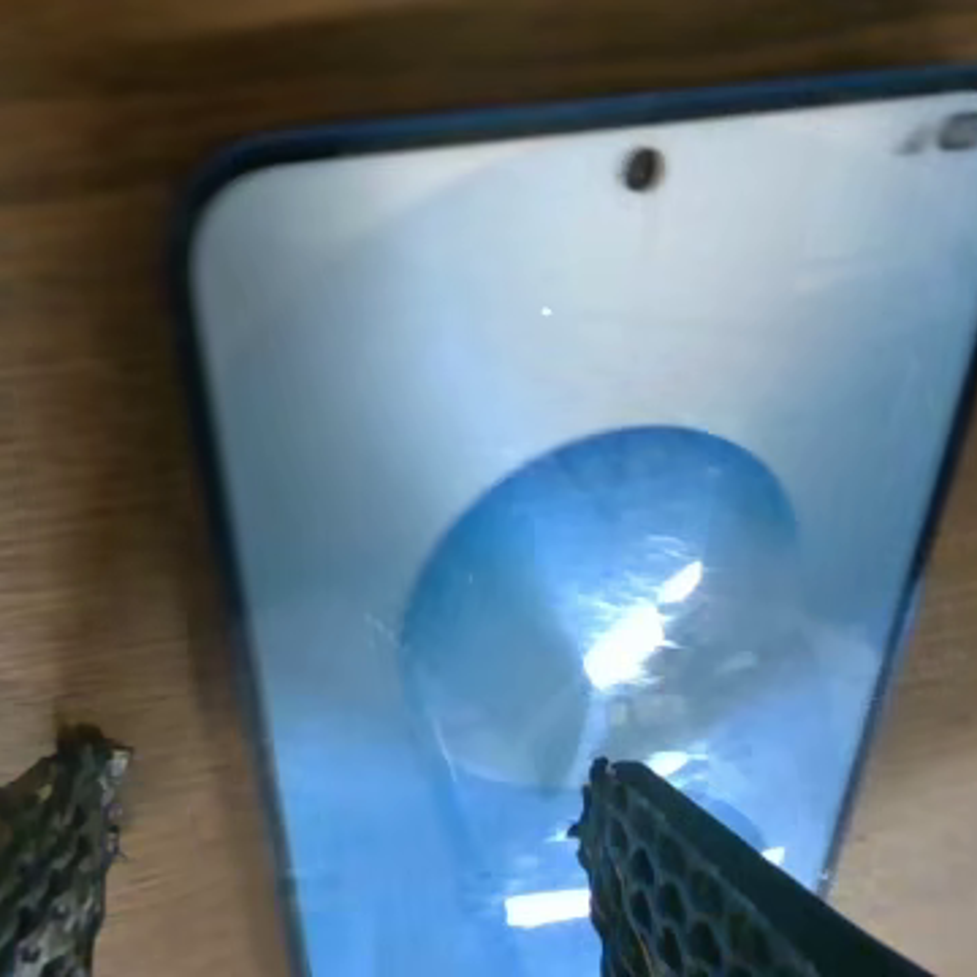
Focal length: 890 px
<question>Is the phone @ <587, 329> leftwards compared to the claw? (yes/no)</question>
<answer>no</answer>
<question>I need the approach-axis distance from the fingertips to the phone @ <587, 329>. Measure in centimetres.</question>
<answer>roughly 0.6 cm</answer>
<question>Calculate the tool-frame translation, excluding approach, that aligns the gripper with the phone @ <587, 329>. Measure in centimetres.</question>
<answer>right by 2.1 cm, up by 5.1 cm</answer>
